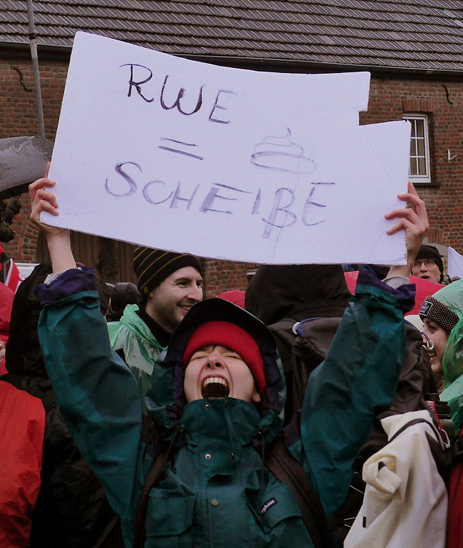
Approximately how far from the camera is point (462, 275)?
237 inches

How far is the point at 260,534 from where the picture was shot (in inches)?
93.5

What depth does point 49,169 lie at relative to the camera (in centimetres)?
255

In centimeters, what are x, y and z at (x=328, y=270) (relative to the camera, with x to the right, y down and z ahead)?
(35, -1, 326)

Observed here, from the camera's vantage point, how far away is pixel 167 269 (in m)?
3.97

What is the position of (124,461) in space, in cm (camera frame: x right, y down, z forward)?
(-29, 50, 246)

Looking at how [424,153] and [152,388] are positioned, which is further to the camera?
[424,153]

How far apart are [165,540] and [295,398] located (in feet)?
2.45

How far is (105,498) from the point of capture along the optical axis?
3.36 meters

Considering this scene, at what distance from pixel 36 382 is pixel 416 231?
5.68 feet

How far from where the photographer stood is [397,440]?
7.59 ft

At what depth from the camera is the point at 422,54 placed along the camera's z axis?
1730 centimetres

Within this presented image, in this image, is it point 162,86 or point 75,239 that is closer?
point 162,86

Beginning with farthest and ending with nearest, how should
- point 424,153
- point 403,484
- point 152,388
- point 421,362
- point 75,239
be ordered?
1. point 424,153
2. point 75,239
3. point 421,362
4. point 152,388
5. point 403,484

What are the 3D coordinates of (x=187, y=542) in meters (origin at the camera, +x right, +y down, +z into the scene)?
(-0.11, 0.70, 2.37)

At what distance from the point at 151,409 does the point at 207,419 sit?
163mm

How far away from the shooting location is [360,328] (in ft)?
7.82

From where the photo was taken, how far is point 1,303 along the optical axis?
3.75 metres

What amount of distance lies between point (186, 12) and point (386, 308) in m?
14.2

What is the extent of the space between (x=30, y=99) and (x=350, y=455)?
1270 cm

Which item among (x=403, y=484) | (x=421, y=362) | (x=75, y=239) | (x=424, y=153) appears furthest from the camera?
(x=424, y=153)

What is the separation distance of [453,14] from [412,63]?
6.85 ft
